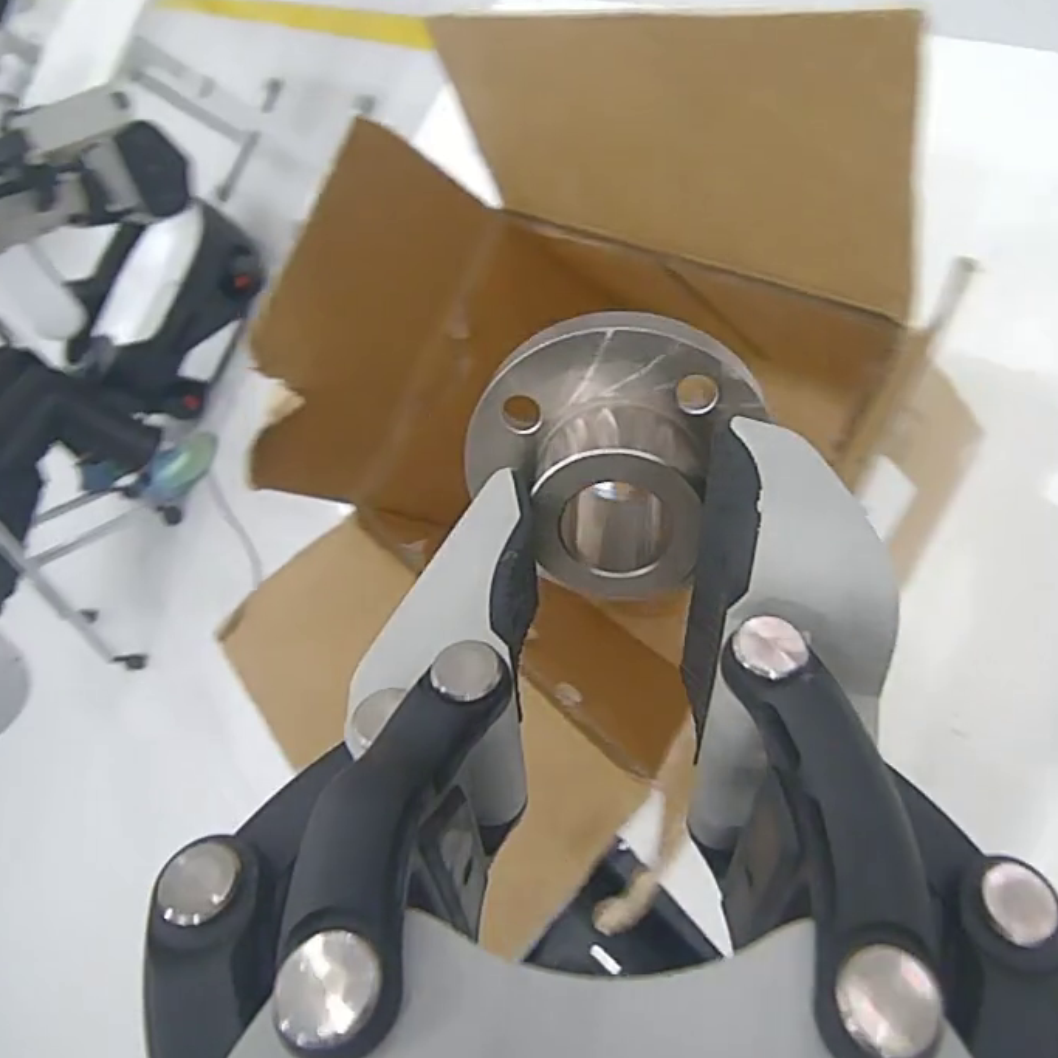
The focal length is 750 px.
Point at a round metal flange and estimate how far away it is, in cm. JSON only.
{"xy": [601, 411], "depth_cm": 13.0}
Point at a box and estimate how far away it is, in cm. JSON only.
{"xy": [711, 172], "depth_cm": 33.1}
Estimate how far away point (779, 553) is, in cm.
9.8
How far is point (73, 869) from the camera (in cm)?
217.7
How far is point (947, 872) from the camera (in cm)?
7.2
